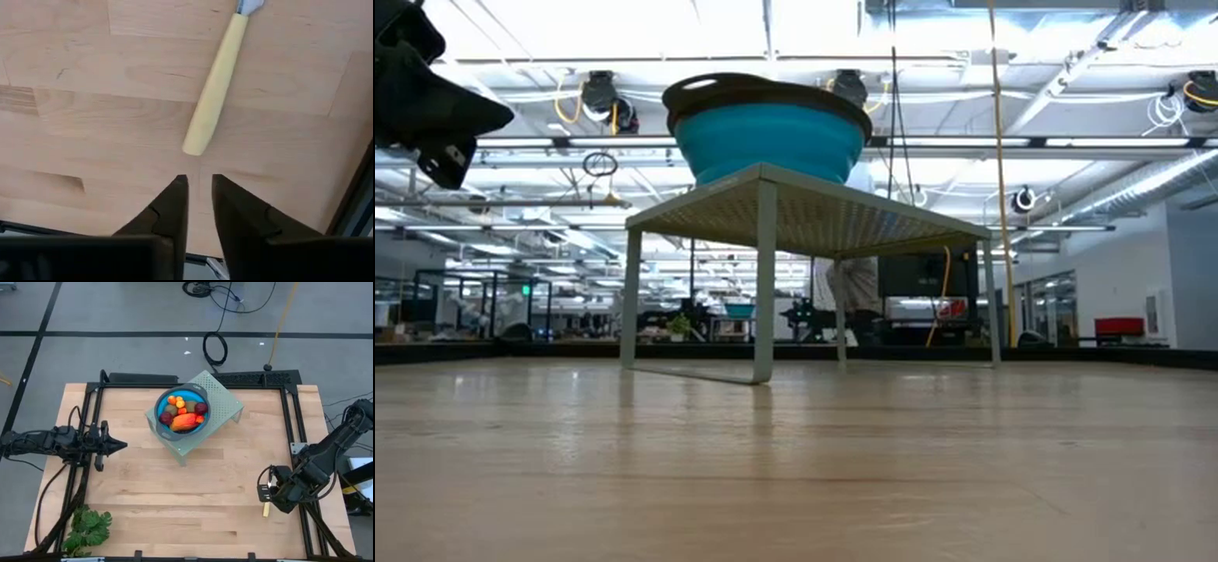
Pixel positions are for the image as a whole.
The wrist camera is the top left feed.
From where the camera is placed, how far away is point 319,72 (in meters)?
0.18

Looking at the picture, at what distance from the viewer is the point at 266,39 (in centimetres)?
17.7

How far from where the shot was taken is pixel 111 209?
28.5cm

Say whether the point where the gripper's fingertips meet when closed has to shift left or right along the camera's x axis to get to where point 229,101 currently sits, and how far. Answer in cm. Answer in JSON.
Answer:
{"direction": "right", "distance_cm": 2.9}

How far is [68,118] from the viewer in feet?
0.75

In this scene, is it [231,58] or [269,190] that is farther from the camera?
[269,190]

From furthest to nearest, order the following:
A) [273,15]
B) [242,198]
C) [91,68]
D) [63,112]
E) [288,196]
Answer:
[288,196] > [63,112] > [91,68] > [273,15] > [242,198]

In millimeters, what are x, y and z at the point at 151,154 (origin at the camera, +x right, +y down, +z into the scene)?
(-33, 14, 239)

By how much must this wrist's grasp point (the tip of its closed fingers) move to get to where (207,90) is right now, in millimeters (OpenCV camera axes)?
(11, -57, 86)

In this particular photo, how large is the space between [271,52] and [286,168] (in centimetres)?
10.4

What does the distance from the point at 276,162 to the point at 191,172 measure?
78 millimetres

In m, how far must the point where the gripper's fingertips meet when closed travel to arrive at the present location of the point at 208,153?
0.12

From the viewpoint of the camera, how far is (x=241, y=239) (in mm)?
72

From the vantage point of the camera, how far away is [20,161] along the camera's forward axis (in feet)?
0.86

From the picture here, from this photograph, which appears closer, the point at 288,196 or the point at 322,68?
the point at 322,68

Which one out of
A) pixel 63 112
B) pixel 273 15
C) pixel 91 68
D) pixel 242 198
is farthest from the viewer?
pixel 63 112

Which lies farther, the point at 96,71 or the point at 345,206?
the point at 345,206

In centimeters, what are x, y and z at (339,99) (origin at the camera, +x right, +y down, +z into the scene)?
(11.4, -3.0, 19.2)

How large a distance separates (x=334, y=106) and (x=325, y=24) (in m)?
0.06

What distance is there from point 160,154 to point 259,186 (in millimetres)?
98

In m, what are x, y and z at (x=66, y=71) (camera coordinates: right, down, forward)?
(-0.100, -0.057, 0.205)

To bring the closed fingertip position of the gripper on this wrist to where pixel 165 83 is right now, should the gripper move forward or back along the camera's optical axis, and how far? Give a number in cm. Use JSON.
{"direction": "forward", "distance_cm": 9.2}

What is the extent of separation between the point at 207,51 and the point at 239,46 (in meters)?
0.02

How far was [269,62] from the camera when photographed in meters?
0.18

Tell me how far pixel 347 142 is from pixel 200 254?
8.08 inches

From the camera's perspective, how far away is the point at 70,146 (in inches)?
9.64

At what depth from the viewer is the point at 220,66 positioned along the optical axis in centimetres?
18.5
